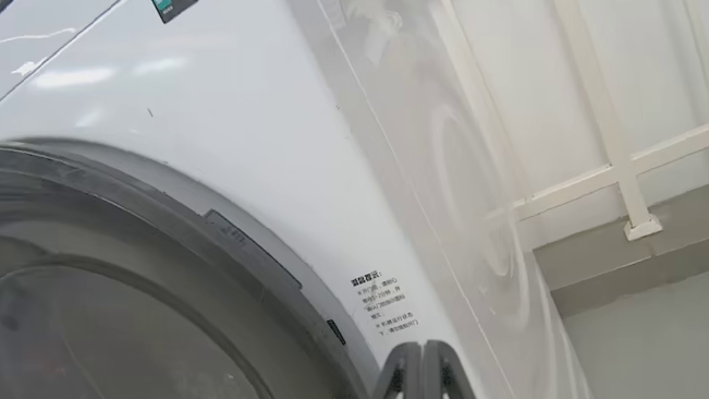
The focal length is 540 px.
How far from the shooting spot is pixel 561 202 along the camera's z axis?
988 millimetres

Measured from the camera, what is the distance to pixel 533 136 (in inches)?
38.38

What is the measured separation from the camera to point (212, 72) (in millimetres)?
331

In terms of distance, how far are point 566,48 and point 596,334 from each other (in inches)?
20.39

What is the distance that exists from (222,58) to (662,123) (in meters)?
0.88

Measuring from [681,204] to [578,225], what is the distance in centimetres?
20.1

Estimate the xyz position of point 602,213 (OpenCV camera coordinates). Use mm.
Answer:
(480, 25, 998)

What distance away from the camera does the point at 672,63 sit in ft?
2.97

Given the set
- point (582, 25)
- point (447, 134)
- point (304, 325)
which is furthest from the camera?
point (582, 25)

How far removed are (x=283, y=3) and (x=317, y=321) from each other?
0.18 metres

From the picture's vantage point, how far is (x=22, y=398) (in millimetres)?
512

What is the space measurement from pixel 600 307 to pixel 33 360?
928 mm

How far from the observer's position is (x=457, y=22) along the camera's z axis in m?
0.92

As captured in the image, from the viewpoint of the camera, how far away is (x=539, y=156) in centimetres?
98.2

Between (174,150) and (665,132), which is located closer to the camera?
(174,150)

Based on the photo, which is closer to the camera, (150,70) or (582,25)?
(150,70)

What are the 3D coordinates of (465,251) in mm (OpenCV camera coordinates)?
(87, 41, 415)

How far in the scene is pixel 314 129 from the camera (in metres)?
0.32

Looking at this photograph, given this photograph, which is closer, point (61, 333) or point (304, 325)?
point (304, 325)

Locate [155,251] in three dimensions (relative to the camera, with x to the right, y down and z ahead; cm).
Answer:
(-12.5, 3.3, 34.0)

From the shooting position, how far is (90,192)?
0.33 m

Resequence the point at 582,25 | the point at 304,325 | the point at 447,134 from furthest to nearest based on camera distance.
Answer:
the point at 582,25 > the point at 447,134 > the point at 304,325

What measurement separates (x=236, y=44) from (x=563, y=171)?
803 mm
